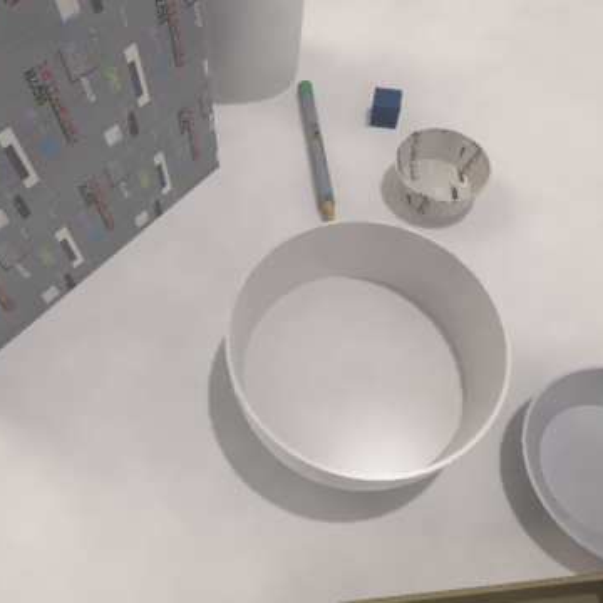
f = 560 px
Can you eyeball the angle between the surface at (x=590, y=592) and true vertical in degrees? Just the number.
90
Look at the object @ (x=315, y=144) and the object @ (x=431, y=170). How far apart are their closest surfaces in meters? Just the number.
0.042
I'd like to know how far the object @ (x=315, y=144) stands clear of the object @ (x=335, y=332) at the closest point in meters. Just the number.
0.027
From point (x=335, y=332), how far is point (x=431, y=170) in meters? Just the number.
0.146
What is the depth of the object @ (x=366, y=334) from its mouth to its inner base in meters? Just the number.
0.050
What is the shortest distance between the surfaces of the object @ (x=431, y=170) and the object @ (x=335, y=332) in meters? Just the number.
0.051
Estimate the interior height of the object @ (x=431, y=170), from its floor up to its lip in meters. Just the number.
0.023
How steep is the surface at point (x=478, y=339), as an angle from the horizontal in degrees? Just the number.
85
